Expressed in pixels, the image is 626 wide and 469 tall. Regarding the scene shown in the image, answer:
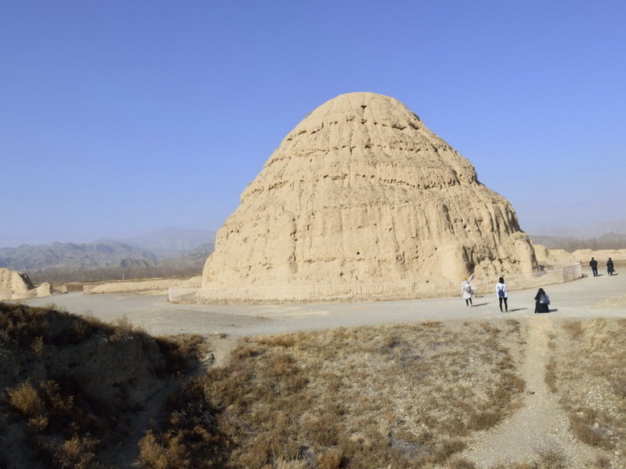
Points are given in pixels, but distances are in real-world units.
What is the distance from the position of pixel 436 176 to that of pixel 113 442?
26001 millimetres

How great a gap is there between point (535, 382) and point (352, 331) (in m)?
6.12

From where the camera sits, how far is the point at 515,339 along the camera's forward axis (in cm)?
1653

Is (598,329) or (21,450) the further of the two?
(598,329)

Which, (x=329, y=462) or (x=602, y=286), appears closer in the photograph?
(x=329, y=462)

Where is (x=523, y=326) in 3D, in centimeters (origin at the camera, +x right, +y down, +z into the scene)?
(764, 334, 1723)

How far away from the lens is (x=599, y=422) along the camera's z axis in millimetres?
12157

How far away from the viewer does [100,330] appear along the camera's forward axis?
13287 mm

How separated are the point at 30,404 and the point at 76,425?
105 centimetres

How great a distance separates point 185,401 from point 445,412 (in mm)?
7187

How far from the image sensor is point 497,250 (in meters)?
30.2

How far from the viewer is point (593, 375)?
13.8m

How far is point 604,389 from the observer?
1317cm

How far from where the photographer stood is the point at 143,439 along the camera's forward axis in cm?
1089

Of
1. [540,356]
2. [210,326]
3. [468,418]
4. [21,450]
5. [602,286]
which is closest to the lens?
[21,450]

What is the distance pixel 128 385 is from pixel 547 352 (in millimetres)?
12923

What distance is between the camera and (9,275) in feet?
162

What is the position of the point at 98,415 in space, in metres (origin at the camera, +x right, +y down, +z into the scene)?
(-4.99, 4.21, 11.08)

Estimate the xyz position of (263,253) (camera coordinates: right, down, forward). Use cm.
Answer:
(-314, 119, 3022)

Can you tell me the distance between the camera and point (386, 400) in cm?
1371

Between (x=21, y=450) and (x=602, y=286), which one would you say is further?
(x=602, y=286)

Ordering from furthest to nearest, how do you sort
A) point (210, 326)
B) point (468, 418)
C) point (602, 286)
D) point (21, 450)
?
point (602, 286) → point (210, 326) → point (468, 418) → point (21, 450)

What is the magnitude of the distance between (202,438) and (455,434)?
649 cm
